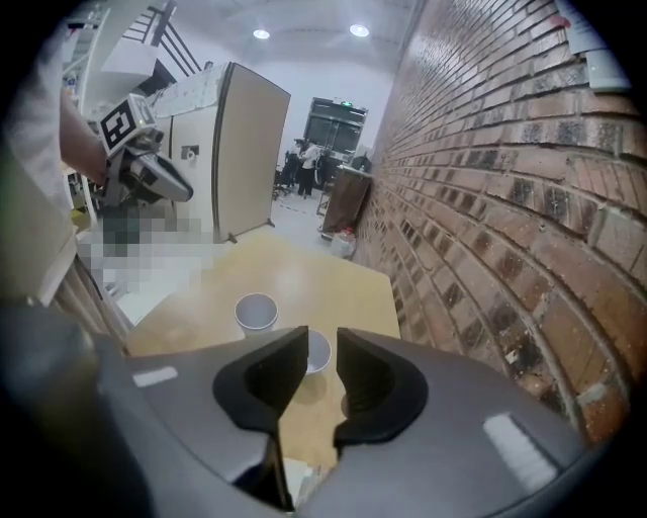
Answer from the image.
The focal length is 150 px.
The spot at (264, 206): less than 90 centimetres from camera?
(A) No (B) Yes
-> (A)
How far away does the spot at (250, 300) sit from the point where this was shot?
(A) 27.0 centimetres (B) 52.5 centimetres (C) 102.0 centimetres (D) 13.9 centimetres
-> (A)
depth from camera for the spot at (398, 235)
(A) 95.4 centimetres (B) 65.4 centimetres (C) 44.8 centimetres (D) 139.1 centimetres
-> (B)
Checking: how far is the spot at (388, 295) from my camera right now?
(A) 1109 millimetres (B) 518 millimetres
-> (B)
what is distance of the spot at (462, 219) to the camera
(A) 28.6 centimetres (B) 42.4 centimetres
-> (A)
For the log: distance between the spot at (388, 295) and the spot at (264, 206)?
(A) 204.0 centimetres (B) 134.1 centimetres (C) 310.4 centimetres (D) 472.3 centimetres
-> (A)
